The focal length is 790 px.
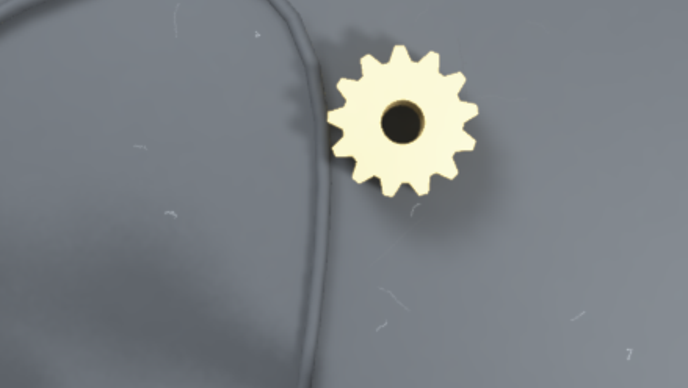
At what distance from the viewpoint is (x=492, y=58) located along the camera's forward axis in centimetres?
22.5

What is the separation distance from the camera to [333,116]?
0.206 metres

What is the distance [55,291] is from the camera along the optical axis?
234 millimetres

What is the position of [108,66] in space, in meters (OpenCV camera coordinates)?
(-0.067, -0.036, 0.230)

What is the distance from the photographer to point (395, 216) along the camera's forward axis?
22.9 cm

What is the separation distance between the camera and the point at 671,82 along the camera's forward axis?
8.80 inches

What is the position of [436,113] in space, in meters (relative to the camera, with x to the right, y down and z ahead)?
(0.024, -0.021, 0.205)

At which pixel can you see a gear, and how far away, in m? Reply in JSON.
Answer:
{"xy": [411, 89], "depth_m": 0.205}

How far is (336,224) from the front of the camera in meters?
0.229

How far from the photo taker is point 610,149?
22.5 centimetres

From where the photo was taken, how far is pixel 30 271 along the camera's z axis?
0.768ft
